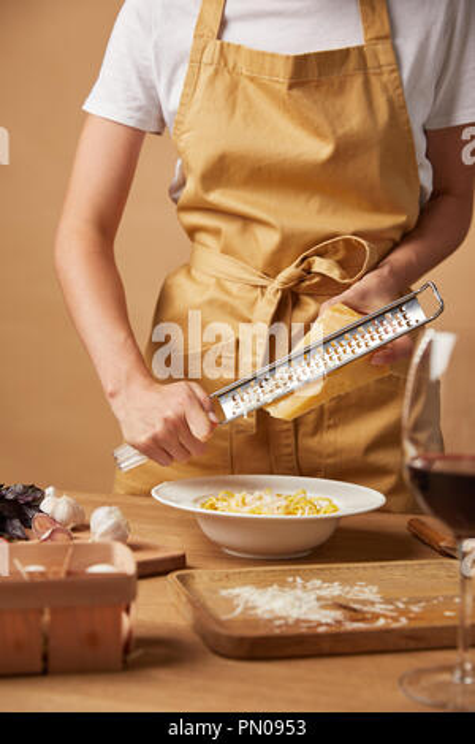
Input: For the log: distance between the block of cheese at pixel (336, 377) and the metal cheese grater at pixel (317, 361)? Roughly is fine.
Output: I get 0.08 m.
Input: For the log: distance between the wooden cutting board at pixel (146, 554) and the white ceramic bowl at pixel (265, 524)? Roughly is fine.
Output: I get 0.13 m.
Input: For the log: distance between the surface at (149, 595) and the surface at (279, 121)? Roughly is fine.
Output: I get 0.78 m.
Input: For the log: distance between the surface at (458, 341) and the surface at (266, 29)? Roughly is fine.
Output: I get 0.89 m.
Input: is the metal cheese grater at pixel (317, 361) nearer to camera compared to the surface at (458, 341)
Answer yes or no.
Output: no
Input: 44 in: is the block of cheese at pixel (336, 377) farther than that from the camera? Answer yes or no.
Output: yes
